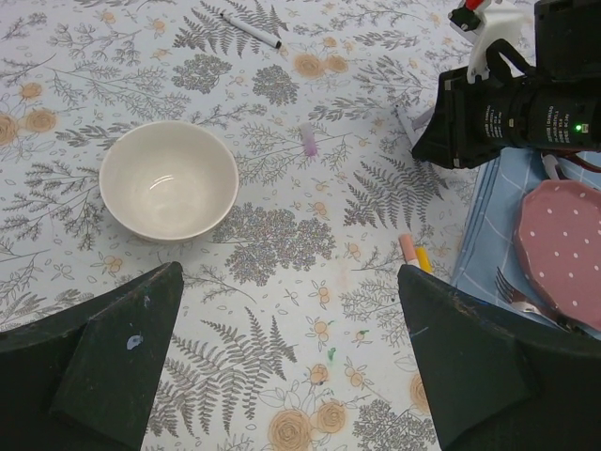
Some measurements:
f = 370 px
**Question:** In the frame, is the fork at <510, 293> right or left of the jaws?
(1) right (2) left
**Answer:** 1

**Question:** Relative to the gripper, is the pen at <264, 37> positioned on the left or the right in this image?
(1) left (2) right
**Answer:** 1

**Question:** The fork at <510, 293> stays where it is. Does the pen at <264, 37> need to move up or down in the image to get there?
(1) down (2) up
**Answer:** 1

